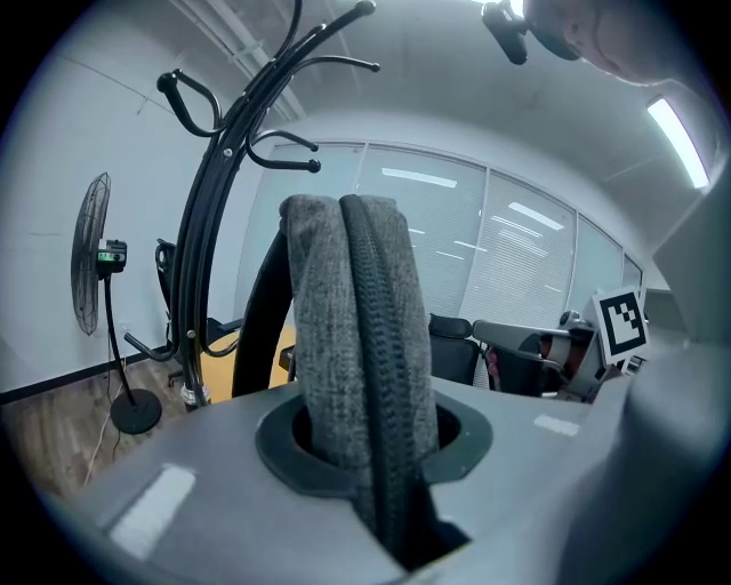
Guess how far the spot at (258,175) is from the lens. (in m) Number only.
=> 1.4
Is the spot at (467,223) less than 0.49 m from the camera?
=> No.
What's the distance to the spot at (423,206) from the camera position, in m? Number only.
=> 1.2
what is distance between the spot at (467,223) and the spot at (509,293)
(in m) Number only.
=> 0.6
